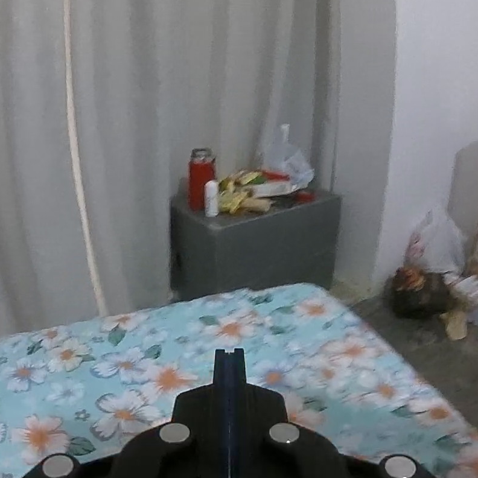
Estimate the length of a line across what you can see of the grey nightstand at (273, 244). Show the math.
True size ~ 61.4 cm
Endpoints: (170, 246), (337, 244)
Apparent size = sqrt((337 - 170)**2 + (246 - 244)**2) = 167 px
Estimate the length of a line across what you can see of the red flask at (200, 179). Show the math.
True size ~ 19.7 cm
Endpoints: (200, 210), (202, 148)
Apparent size = sqrt((202 - 200)**2 + (210 - 148)**2) = 62 px
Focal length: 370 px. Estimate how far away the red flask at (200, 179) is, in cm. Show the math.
Depth = focal length * true size / apparent size = 370 * 19.7 / 62 = 117.6 cm
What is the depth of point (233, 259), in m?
1.088
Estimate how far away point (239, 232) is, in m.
1.060
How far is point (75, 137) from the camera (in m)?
0.918
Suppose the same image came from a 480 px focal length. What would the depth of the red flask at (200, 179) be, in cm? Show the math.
Depth = focal length * true size / apparent size = 480 * 19.7 / 62 = 152.5 cm
